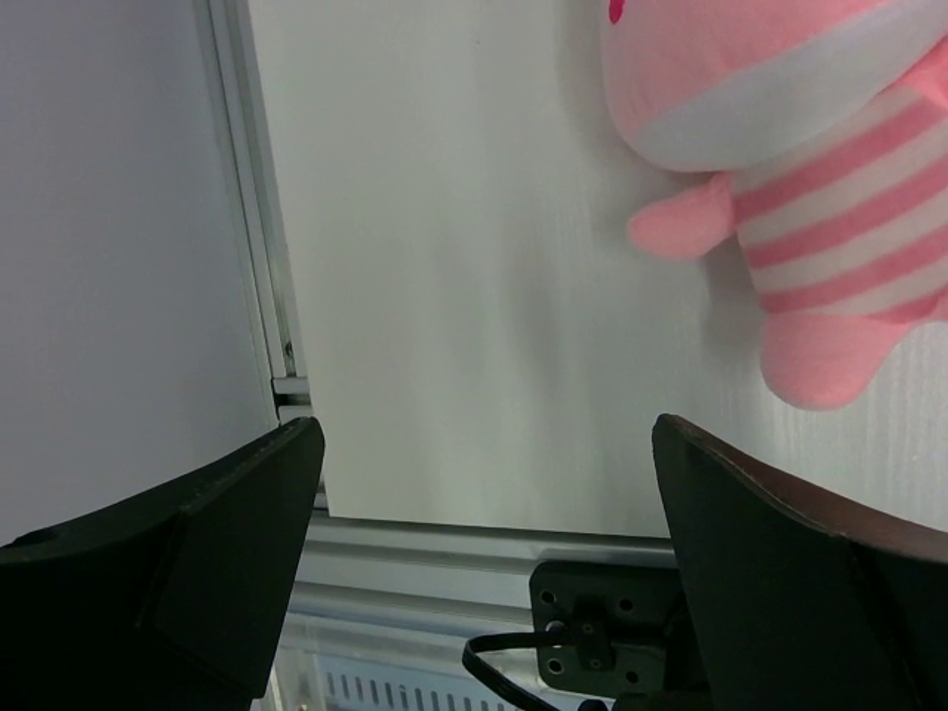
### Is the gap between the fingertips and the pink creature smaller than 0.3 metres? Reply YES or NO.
YES.

